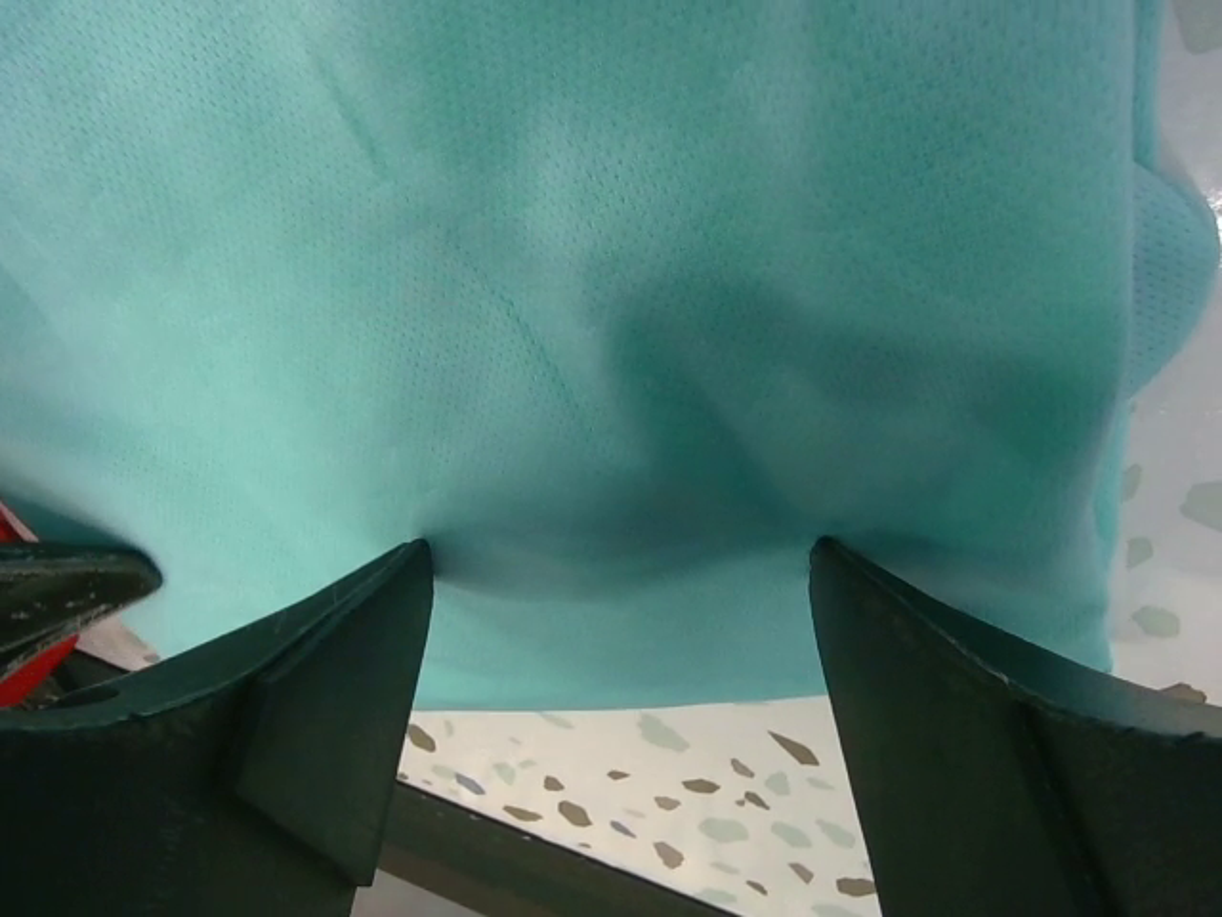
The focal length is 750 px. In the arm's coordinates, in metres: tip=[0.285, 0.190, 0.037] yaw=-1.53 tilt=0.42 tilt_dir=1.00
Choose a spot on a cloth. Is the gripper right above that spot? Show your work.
Cloth: at (621, 300)
Where the gripper would land: (619, 560)
Gap right in the image ≈ 0.000 m
Gap up in the image ≈ 0.055 m
Image right, in the arm's axes = (cos(yaw), sin(yaw)) = (cos(-1.53), sin(-1.53)) = (0.041, -0.999)
Image up, in the arm's axes = (-sin(yaw), cos(yaw)) = (0.999, 0.041)
Move = gap right × image right + gap up × image up = 0.000 × (0.041, -0.999) + 0.055 × (0.999, 0.041) = (0.055, 0.002) m
Goal = tip + move = (0.285, 0.190) + (0.055, 0.002) = (0.340, 0.192) m
Length of the move = √(0.055² + 0.002²) = 0.055 m
Lined up (within 0.02 m)? 0.055 ≥ 0.02, so no
